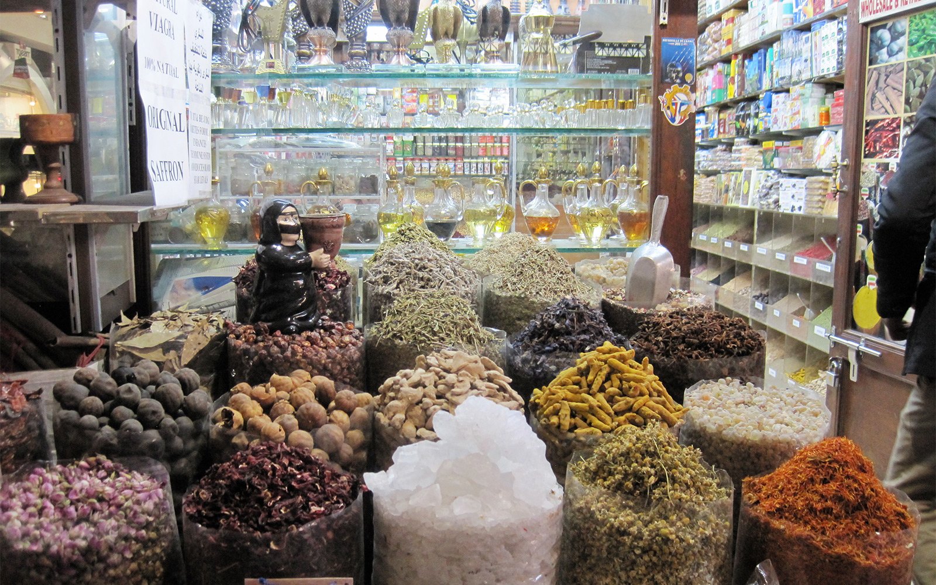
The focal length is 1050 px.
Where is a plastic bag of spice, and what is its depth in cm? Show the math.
Location: (295, 419)
Opposite edges: (213, 416), (372, 425)
Apparent size = √((372 − 213)² + (425 − 416)²) = 159 px
Real size ≈ 28.0 cm
Depth = focal length × real size / apparent size = 1050 × 28.0 / 159 = 184.9 cm
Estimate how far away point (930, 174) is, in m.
2.666
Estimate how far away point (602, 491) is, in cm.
165.1
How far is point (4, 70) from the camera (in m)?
2.108
